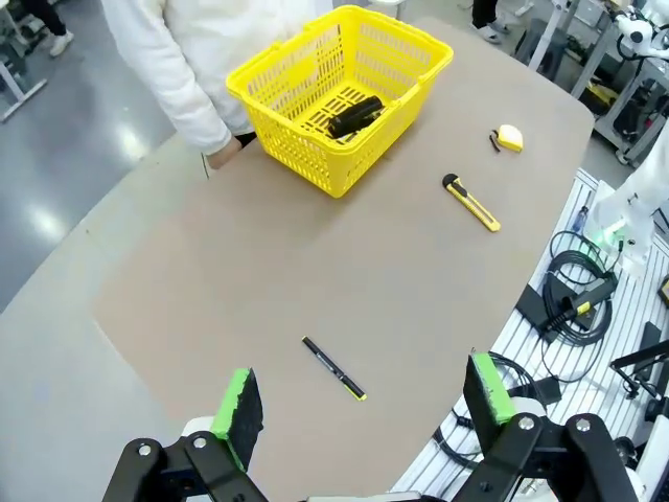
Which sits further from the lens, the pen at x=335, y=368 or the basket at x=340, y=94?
basket
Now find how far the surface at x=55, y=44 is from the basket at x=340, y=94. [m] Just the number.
3.117
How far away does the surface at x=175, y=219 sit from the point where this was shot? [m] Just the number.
0.664
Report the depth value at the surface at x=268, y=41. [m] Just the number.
0.656
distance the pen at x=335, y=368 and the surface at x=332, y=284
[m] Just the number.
0.138
